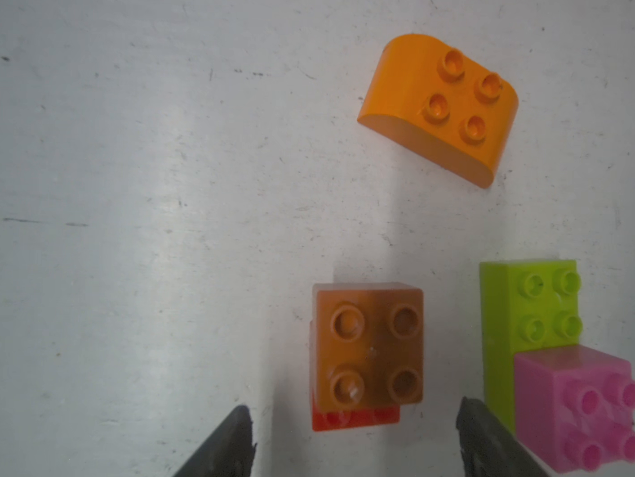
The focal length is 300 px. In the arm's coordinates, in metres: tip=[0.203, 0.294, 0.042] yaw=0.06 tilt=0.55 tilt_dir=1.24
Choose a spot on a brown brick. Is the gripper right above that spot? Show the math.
Brown brick: pixel (368, 342)
Spot straight below the gripper: (345, 410)
Gap right in the picture ~ 0.005 m
Gap up in the picture ~ 0.022 m
Picture right, in the arm's axes = (cos(yaw), sin(yaw)) = (cos(0.06), sin(0.06)) = (0.998, 0.060)
Picture up, in the arm's axes = (-sin(yaw), cos(yaw)) = (-0.060, 0.998)
Move = gap right * picture right + gap up * picture up = 0.005 * (0.998, 0.060) + 0.022 * (-0.060, 0.998) = (0.004, 0.022) m
Target = tip + move = (0.203, 0.294) + (0.004, 0.022) = (0.207, 0.316) m
Distance to move = sqrt(0.004**2 + 0.022**2) = 0.022 m
Lined up (within 0.02 m)? 0.022 >= 0.02, so no
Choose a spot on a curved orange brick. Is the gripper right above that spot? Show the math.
Curved orange brick: pixel (439, 106)
Spot straight below the gripper: (345, 410)
Gap right in the picture ~ 0.037 m
Gap up in the picture ~ 0.100 m
Picture right, in the arm's axes = (cos(yaw), sin(yaw)) = (cos(0.06), sin(0.06)) = (0.998, 0.060)
Picture up, in the arm's axes = (-sin(yaw), cos(yaw)) = (-0.060, 0.998)
Move = gap right * picture right + gap up * picture up = 0.037 * (0.998, 0.060) + 0.100 * (-0.060, 0.998) = (0.031, 0.102) m
Target = tip + move = (0.203, 0.294) + (0.031, 0.102) = (0.234, 0.396) m
Distance to move = sqrt(0.031**2 + 0.102**2) = 0.107 m
Lined up (within 0.02 m)? 0.107 >= 0.02, so no
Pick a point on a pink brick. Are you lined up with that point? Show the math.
Pink brick: pixel (583, 406)
Spot straight below the gripper: (345, 410)
Gap right in the picture ~ 0.080 m
Gap up in the picture ~ 0.000 m
Picture right, in the arm's axes = (cos(yaw), sin(yaw)) = (cos(0.06), sin(0.06)) = (0.998, 0.060)
Picture up, in the arm's axes = (-sin(yaw), cos(yaw)) = (-0.060, 0.998)
Move = gap right * picture right + gap up * picture up = 0.080 * (0.998, 0.060) + 0.000 * (-0.060, 0.998) = (0.080, 0.005) m
Target = tip + move = (0.203, 0.294) + (0.080, 0.005) = (0.283, 0.299) m
Distance to move = sqrt(0.080**2 + 0.005**2) = 0.080 m
Lined up (within 0.02 m)? 0.080 >= 0.02, so no
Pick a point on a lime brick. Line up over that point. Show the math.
Lime brick: pixel (528, 303)
Spot straight below the gripper: (345, 410)
Gap right in the picture ~ 0.076 m
Gap up in the picture ~ 0.030 m
Picture right, in the arm's axes = (cos(yaw), sin(yaw)) = (cos(0.06), sin(0.06)) = (0.998, 0.060)
Picture up, in the arm's axes = (-sin(yaw), cos(yaw)) = (-0.060, 0.998)
Move = gap right * picture right + gap up * picture up = 0.076 * (0.998, 0.060) + 0.030 * (-0.060, 0.998) = (0.074, 0.034) m
Target = tip + move = (0.203, 0.294) + (0.074, 0.034) = (0.277, 0.328) m
Distance to move = sqrt(0.074**2 + 0.034**2) = 0.081 m
Already lined up (within 0.02 m)? 0.081 >= 0.02, so no
